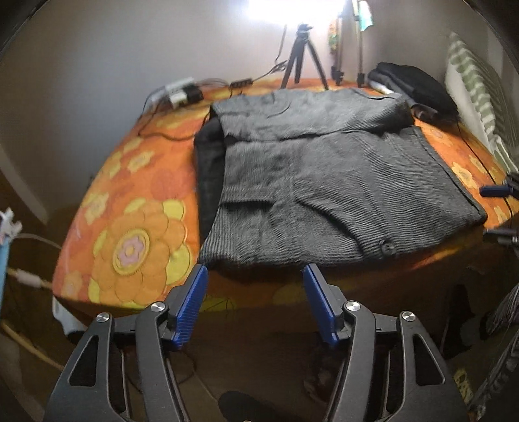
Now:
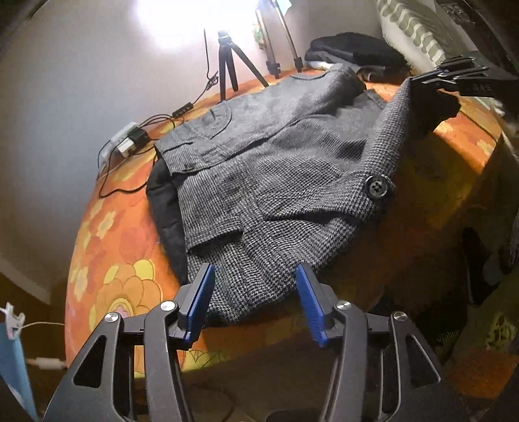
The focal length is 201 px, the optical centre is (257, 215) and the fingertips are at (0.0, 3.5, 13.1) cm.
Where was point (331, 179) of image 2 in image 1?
[361, 193]
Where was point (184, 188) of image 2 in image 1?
[234, 150]
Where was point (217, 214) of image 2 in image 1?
[257, 182]
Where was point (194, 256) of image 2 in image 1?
[224, 209]
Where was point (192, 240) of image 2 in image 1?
[228, 195]
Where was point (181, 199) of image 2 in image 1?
[228, 158]
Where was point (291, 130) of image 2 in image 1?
[341, 136]
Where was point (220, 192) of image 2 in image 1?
[266, 165]
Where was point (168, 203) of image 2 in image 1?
[214, 159]
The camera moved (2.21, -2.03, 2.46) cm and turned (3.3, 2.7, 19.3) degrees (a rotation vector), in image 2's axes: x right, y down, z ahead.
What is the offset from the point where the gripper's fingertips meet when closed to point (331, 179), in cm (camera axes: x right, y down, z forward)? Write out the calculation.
In image 1: (361, 193)
Lens distortion: too large to triangulate
Depth by eye ≈ 16.0 cm
Right of the camera ≈ 6.2 cm
Down from the camera ≈ -3.1 cm
Offset = (right, down, depth) − fingertips = (6.2, -3.1, 16.0) − (0.0, 3.5, 13.1) = (6.2, -6.6, 2.9) cm
If I closed now, would that point be between the fingertips? no
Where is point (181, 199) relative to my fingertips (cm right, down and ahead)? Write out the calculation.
In image 1: (228, 158)
Lens distortion: too large to triangulate
Depth by eye ≈ 20.5 cm
Right of the camera ≈ -8.2 cm
Down from the camera ≈ -1.8 cm
Offset = (right, down, depth) − fingertips = (-8.2, -1.8, 20.5) − (0.0, 3.5, 13.1) = (-8.2, -5.3, 7.4) cm
If I closed now, would that point be between the fingertips? no
